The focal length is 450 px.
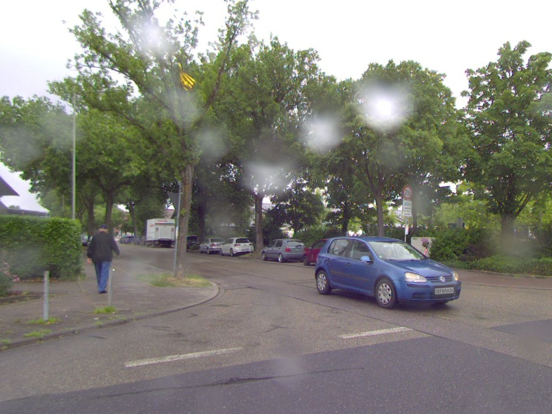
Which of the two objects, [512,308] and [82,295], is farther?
[82,295]

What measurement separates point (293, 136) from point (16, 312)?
2392cm

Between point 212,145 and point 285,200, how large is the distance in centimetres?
1534

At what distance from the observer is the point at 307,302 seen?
959 cm

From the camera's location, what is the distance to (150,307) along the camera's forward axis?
29.6ft

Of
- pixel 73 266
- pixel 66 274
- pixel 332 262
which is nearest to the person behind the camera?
pixel 332 262

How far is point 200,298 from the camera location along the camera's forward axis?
416 inches

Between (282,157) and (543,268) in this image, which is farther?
(282,157)

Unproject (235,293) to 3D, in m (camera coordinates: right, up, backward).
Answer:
(-0.99, -2.09, -11.27)

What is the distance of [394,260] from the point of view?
9247 millimetres

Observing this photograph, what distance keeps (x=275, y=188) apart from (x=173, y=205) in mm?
22921

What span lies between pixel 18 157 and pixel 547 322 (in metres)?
30.8

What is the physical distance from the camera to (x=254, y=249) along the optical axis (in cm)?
3215

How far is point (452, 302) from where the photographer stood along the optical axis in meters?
9.29

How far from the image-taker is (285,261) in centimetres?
2531

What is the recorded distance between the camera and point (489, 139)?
70.4 ft

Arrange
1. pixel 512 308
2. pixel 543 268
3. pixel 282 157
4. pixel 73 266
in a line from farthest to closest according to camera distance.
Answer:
pixel 282 157 > pixel 543 268 > pixel 73 266 > pixel 512 308

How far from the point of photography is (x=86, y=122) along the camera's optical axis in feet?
84.1

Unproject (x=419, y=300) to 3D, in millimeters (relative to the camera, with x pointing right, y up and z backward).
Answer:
(3137, -1950, -9441)

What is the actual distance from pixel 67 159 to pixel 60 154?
581 millimetres

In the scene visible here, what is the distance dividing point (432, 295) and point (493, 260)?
11.0m

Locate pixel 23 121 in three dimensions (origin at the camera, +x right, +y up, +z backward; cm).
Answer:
(-1413, 459, -2671)
